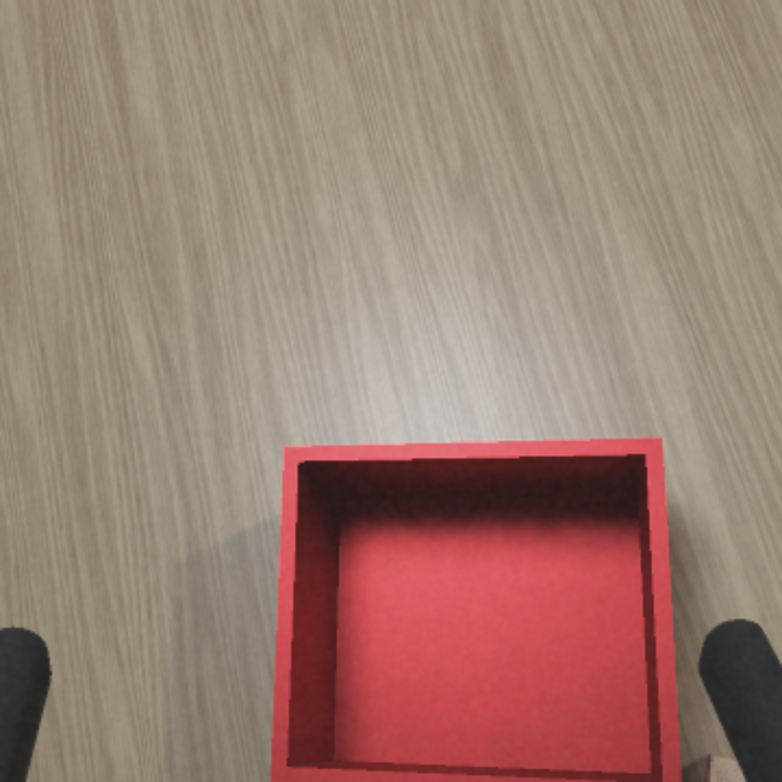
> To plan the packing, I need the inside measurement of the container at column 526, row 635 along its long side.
8.6 cm
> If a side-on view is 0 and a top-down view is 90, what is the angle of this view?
71°
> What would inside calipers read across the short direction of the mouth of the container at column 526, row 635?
7.5 cm
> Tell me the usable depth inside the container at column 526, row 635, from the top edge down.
5.3 cm
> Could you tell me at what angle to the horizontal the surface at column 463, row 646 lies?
0°
